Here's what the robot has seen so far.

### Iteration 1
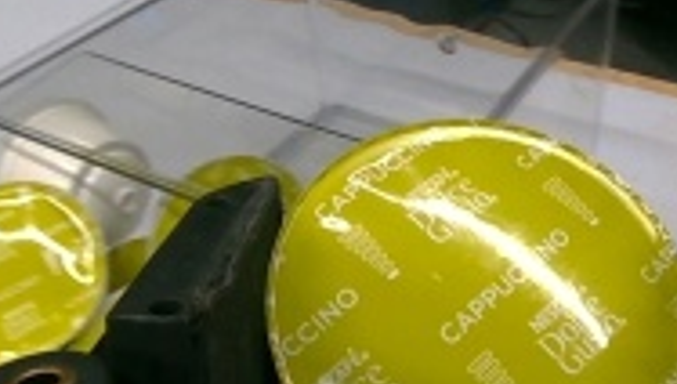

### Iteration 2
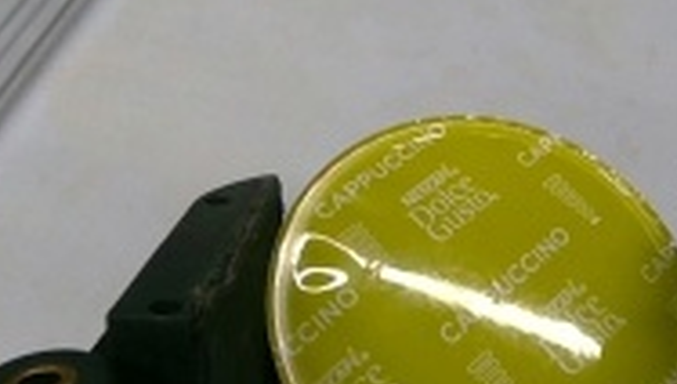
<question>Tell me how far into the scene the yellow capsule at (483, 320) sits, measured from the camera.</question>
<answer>3.3 inches</answer>
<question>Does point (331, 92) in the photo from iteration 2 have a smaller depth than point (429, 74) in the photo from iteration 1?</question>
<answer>yes</answer>
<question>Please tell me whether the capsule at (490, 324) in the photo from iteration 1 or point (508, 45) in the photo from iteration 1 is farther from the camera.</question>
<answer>point (508, 45) in the photo from iteration 1</answer>
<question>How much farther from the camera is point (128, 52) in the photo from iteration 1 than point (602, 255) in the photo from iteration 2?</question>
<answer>8.7 inches</answer>
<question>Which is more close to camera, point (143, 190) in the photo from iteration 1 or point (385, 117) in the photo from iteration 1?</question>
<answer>point (143, 190) in the photo from iteration 1</answer>
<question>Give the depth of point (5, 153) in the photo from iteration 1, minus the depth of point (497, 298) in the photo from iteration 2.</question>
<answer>7.1 inches</answer>
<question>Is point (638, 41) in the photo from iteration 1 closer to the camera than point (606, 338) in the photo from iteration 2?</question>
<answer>no</answer>
